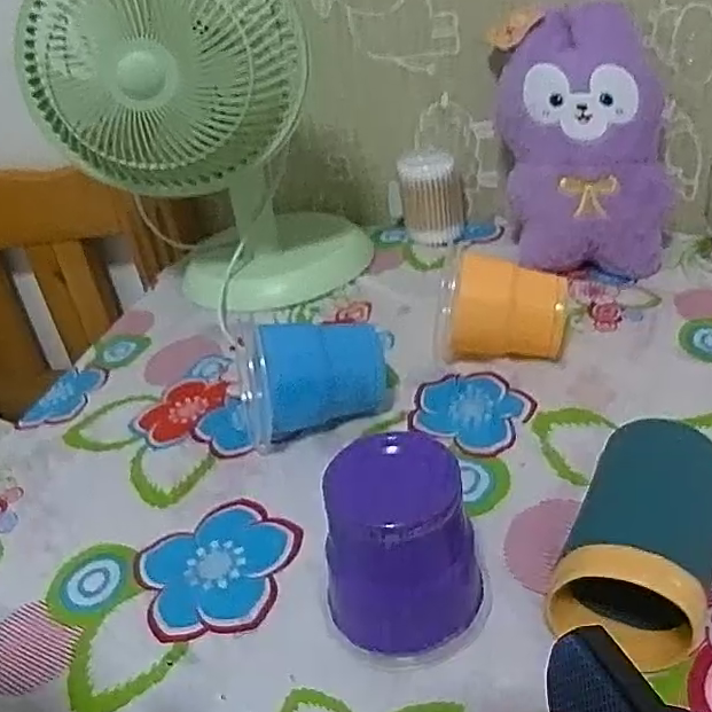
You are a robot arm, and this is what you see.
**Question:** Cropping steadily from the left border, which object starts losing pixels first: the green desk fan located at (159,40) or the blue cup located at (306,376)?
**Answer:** the green desk fan

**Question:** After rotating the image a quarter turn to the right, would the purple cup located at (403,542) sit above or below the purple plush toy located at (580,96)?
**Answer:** above

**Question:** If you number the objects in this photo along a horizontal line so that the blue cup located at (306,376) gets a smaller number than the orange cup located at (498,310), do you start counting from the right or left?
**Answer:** left

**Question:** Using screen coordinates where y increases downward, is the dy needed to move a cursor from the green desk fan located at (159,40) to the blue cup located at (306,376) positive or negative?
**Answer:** positive

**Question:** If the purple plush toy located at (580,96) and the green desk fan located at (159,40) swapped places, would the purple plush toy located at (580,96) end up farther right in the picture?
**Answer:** no

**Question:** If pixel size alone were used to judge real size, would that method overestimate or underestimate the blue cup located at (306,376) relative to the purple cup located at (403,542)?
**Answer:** underestimate

